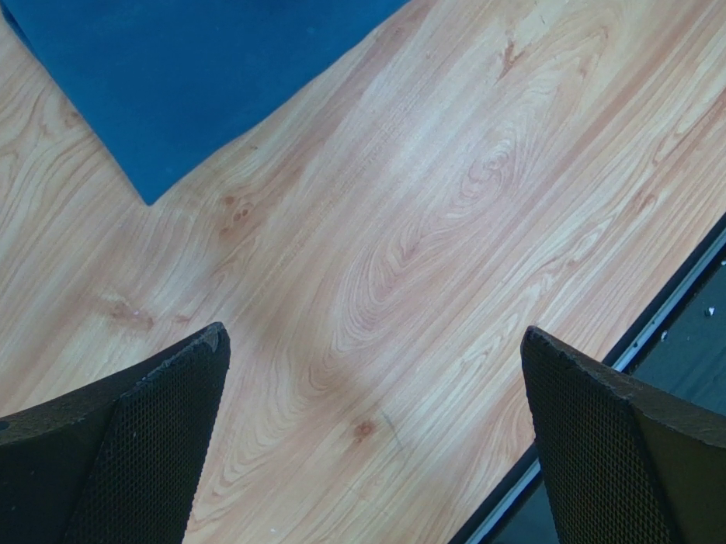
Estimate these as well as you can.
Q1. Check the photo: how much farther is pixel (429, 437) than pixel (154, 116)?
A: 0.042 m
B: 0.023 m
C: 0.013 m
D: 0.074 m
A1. D

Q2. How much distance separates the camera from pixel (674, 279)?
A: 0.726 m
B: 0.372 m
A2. B

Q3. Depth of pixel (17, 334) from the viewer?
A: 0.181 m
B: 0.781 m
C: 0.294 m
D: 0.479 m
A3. C

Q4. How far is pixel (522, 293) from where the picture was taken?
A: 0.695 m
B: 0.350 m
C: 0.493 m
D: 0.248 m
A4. B

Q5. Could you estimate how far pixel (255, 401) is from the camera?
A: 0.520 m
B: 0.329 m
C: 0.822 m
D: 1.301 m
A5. B

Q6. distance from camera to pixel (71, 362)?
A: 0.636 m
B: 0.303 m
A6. B

